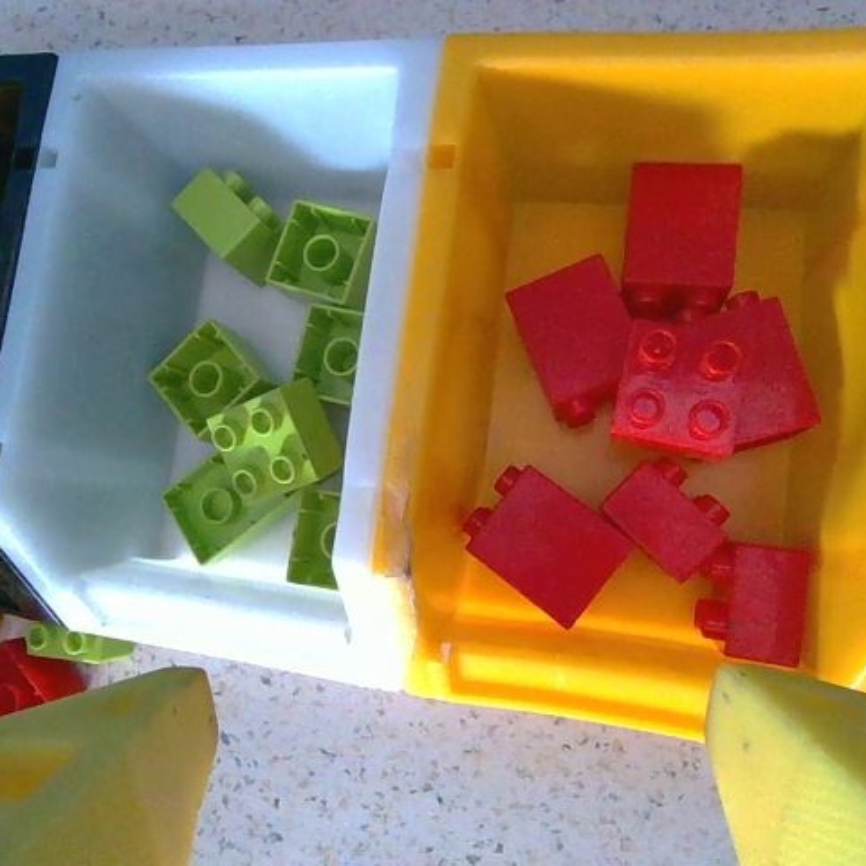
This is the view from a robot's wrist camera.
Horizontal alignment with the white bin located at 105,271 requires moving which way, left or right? Left.
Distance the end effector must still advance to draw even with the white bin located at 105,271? Around 16.2 cm.
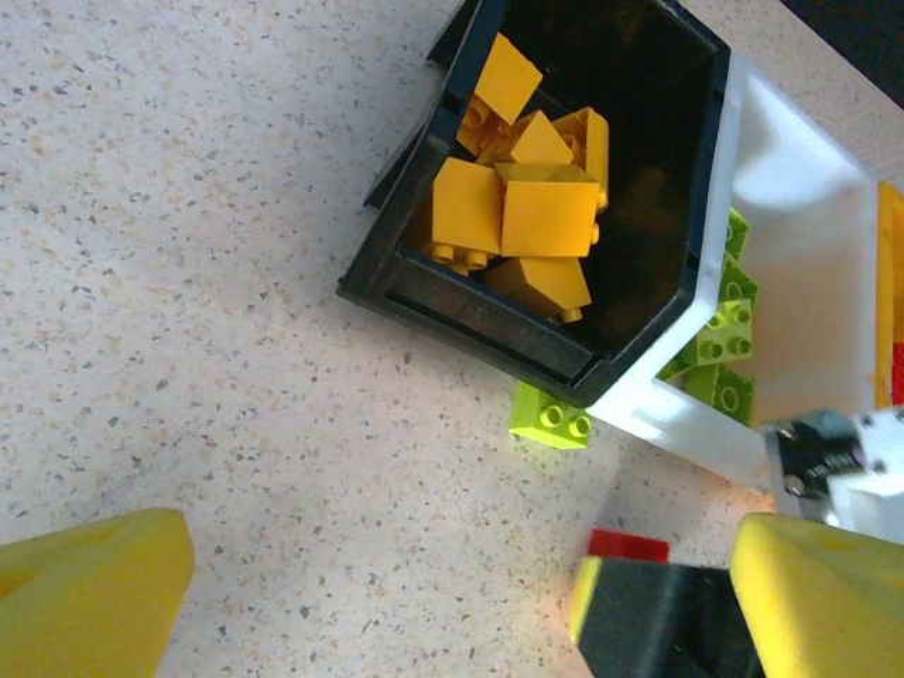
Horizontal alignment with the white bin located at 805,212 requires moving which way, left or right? Right.
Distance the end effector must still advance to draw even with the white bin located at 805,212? Around 25.7 cm.
